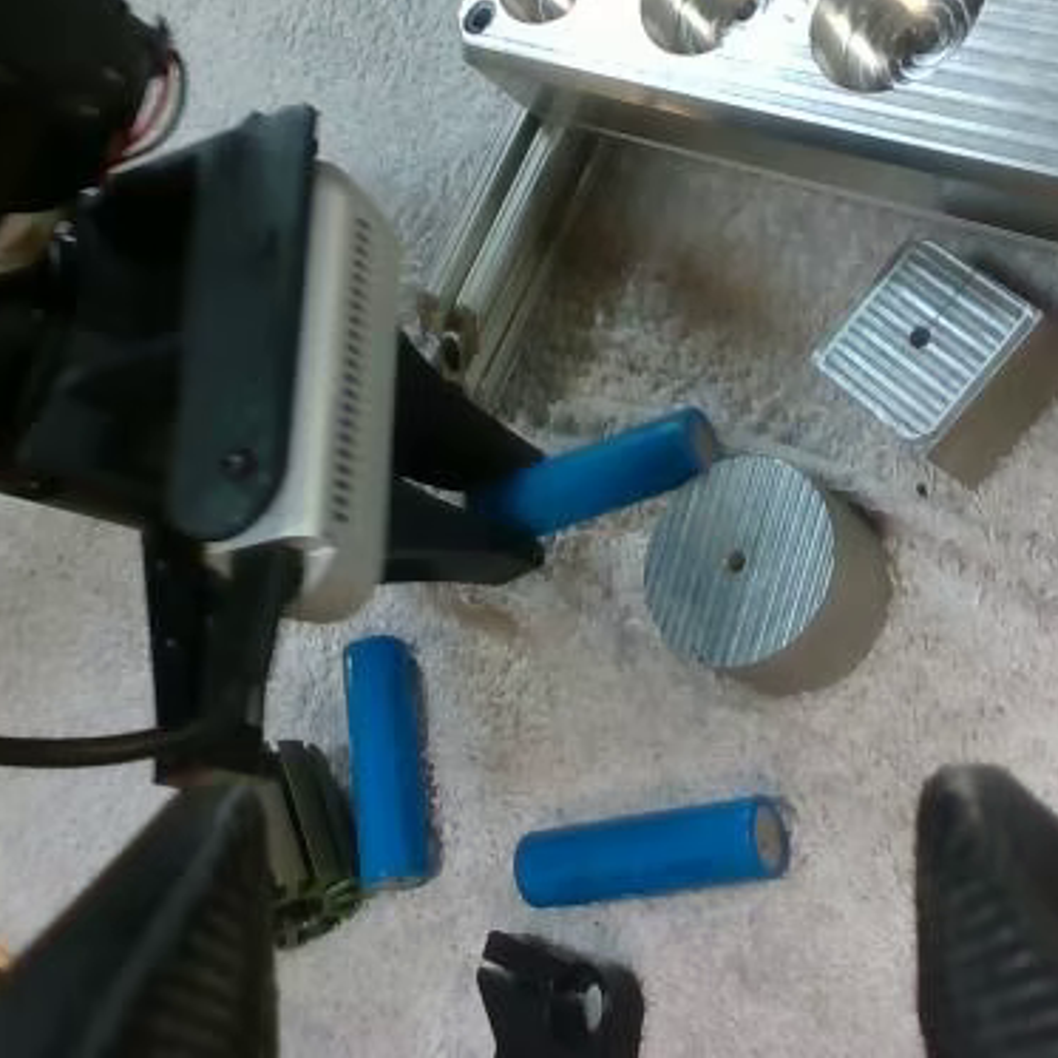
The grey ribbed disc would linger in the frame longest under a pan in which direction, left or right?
Right.
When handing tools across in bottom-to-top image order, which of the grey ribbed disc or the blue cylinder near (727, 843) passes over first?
The blue cylinder.
